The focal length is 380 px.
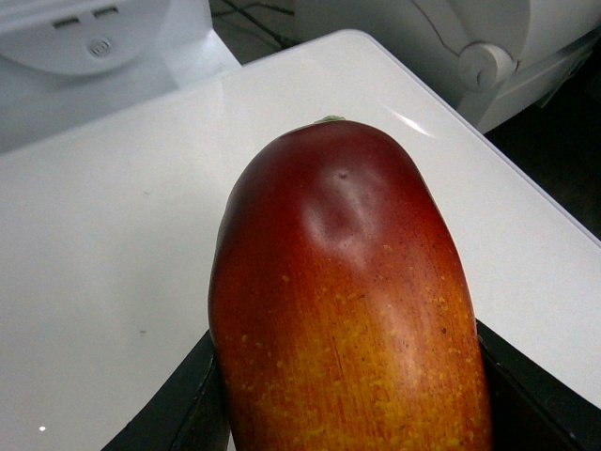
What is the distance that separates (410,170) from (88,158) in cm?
19.9

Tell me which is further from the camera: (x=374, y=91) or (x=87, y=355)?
(x=374, y=91)

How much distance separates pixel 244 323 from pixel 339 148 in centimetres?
4.3

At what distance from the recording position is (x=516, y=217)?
8.39 inches

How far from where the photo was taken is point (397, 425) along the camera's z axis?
0.208ft

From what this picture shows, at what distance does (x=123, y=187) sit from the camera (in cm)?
20.8

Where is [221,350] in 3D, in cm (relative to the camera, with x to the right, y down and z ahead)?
(-1.8, 2.5, 7.8)

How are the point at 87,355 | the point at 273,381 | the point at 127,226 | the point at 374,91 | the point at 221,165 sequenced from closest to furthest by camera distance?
the point at 273,381, the point at 87,355, the point at 127,226, the point at 221,165, the point at 374,91

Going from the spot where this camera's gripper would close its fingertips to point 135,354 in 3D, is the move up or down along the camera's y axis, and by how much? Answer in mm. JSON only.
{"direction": "down", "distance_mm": 32}

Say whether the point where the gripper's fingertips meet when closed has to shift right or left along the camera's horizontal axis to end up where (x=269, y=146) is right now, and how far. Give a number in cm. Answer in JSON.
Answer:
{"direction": "left", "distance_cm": 1.8}

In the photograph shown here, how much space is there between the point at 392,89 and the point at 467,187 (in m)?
0.08

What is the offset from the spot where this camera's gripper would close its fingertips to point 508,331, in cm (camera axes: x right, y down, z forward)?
(7.4, 1.9, 5.7)

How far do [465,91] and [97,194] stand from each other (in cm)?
24.6

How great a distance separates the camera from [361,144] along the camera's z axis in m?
0.09

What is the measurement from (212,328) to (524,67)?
0.930ft

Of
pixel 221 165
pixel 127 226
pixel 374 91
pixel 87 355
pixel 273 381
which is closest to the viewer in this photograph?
pixel 273 381

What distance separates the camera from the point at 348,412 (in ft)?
0.21

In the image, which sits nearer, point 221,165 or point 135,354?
point 135,354

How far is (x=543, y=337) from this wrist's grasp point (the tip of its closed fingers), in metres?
0.14

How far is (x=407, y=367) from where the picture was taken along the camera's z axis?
2.56 inches

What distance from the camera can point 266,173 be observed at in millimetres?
84

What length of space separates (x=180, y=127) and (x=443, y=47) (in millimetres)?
185

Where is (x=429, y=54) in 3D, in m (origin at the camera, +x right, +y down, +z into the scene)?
(0.086, -0.127, 0.269)

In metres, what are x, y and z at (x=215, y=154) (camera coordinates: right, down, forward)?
(-0.056, -0.046, 0.224)

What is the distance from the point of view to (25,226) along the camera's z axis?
19.3cm

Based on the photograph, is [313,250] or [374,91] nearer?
[313,250]

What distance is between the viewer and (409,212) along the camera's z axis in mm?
78
